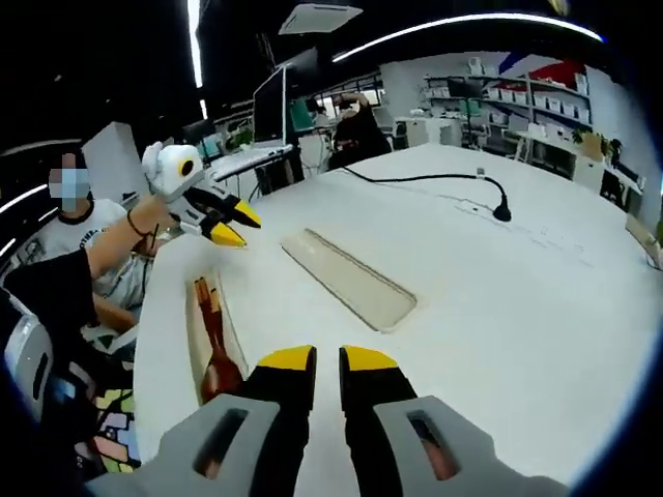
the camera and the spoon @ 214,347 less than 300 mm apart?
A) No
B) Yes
B
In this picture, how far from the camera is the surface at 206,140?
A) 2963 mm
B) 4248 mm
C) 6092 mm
A
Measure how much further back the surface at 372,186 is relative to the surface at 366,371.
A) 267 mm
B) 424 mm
B
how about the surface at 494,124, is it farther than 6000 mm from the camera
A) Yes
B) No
B
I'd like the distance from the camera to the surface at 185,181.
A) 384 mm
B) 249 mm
B
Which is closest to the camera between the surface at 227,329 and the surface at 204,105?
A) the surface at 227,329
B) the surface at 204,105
A
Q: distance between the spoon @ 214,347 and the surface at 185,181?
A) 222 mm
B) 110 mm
A
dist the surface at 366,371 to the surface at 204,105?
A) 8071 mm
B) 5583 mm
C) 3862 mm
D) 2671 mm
B
